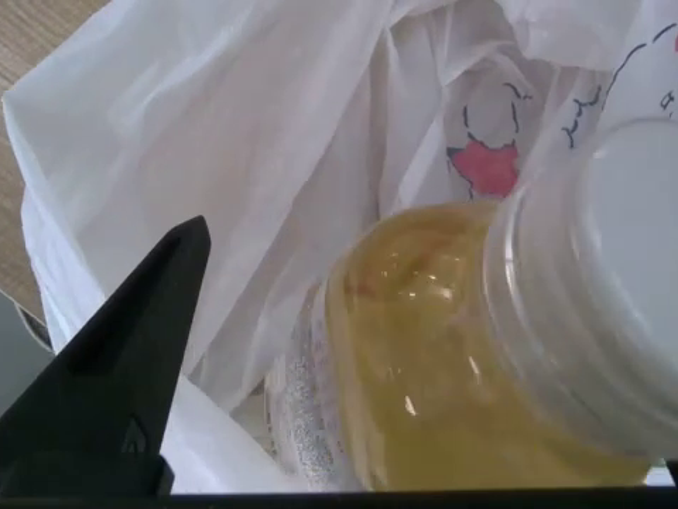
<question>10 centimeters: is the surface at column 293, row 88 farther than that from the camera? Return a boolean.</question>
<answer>True</answer>
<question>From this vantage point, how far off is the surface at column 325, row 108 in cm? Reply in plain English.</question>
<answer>I'd say 23.4 centimeters.</answer>
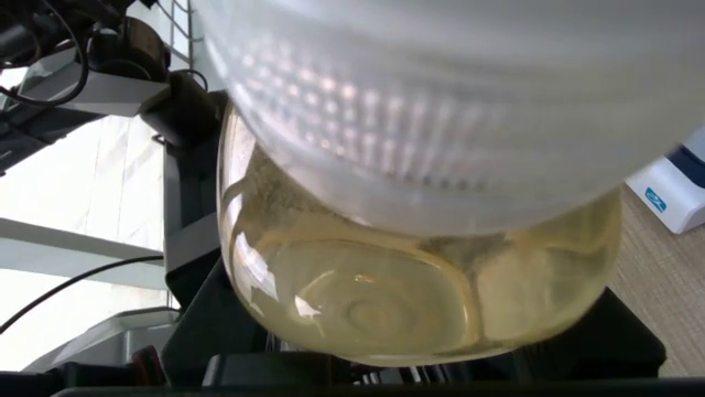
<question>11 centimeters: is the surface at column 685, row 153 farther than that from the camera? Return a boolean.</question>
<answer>True</answer>
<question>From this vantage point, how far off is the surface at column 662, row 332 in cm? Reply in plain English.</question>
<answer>I'd say 25.0 centimeters.</answer>
